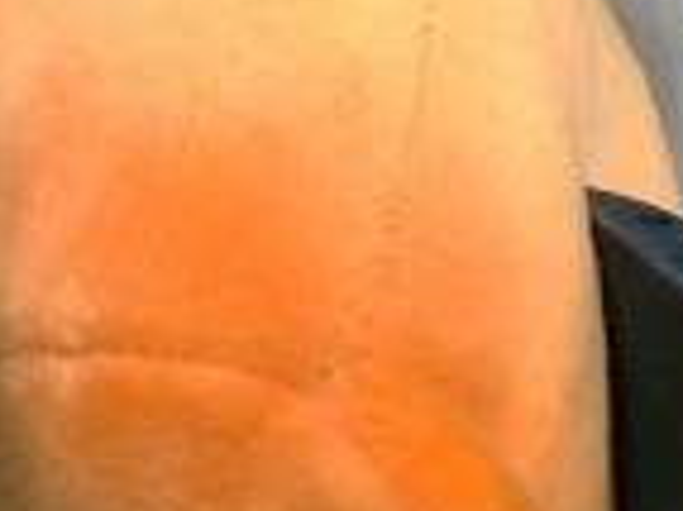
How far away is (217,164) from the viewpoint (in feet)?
0.271

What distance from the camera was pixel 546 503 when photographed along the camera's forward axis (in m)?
0.084

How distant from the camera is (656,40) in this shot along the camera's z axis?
24.9cm

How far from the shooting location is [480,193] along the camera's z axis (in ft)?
0.280

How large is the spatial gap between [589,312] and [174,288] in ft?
0.113

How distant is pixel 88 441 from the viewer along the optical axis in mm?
78

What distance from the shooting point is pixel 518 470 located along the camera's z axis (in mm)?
82

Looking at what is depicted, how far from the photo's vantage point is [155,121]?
84mm

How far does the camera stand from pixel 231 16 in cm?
8.7

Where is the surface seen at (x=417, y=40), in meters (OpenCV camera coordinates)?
(0.006, -0.018, 0.088)

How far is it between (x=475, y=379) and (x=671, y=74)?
0.180m

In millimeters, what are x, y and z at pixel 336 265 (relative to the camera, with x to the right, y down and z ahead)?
(-1, 1, 81)

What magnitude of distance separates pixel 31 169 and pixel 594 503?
0.053m

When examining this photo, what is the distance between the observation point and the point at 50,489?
78mm

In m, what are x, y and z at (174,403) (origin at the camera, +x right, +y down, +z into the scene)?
(-0.013, 0.011, 0.078)

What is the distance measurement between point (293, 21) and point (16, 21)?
0.025 m

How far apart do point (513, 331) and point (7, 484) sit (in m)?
0.041
